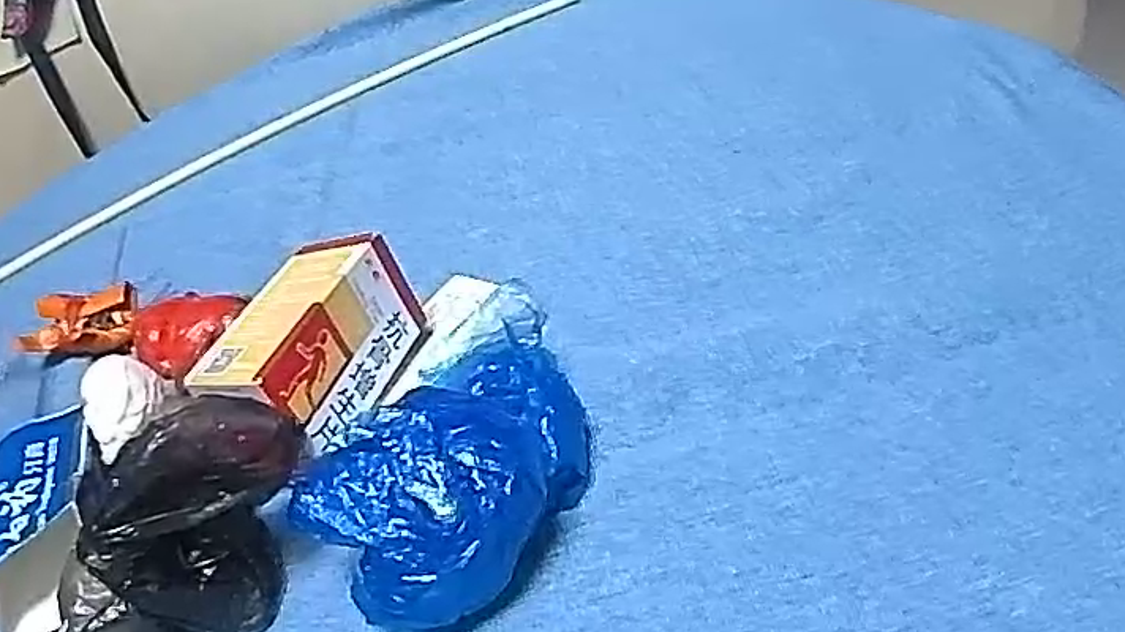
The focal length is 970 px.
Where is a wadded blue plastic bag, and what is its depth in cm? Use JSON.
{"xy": [444, 487], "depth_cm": 27.6}
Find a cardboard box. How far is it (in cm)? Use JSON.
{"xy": [331, 329], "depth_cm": 34.6}
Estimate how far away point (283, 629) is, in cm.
31.8
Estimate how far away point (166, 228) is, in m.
0.594
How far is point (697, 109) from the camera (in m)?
0.538
